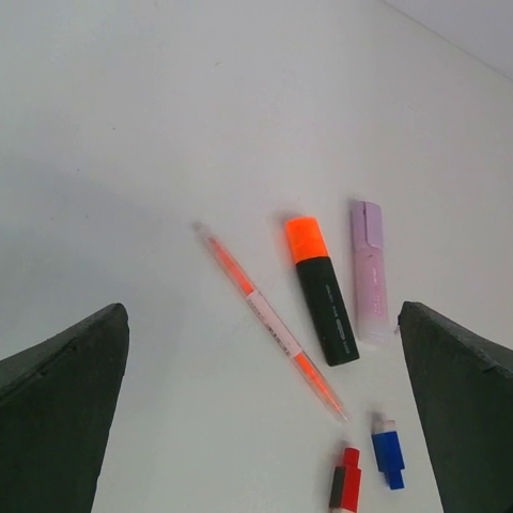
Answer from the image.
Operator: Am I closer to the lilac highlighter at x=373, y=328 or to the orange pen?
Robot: the orange pen
